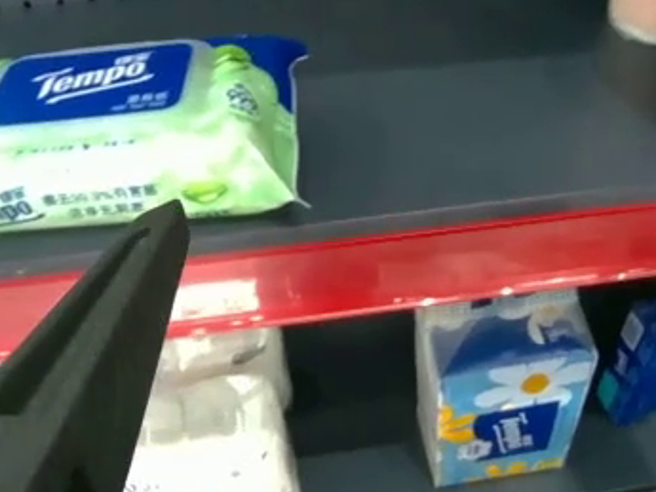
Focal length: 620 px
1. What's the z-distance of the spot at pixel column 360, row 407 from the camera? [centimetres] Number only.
70.8
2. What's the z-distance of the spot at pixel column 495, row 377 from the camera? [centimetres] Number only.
49.9
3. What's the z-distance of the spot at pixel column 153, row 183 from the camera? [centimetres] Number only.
29.5
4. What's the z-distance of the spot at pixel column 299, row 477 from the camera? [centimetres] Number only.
65.7
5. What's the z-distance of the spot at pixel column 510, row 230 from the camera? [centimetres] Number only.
30.3
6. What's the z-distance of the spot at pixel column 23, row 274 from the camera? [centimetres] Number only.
30.7
